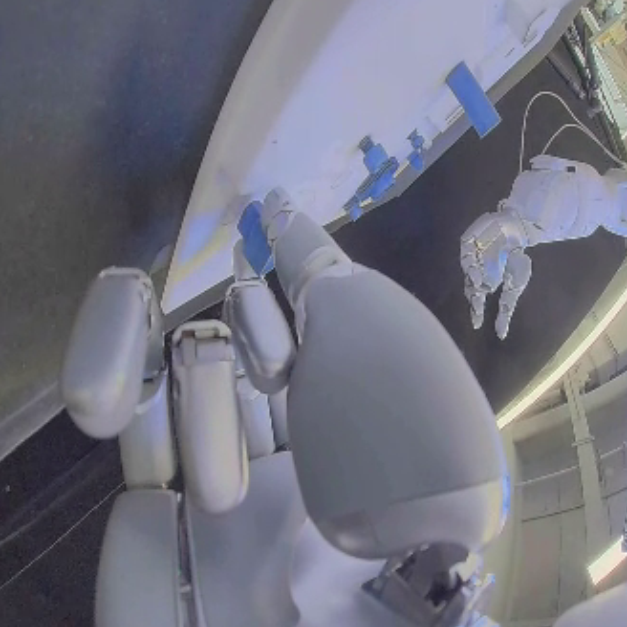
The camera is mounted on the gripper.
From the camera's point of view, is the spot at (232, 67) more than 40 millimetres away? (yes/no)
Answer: yes
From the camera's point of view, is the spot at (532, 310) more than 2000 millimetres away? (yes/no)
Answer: no
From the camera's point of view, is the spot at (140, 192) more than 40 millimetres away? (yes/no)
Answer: yes
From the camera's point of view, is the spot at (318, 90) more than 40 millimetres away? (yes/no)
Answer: yes
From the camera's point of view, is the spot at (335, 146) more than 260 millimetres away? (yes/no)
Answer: no
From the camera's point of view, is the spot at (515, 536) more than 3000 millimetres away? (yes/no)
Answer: no
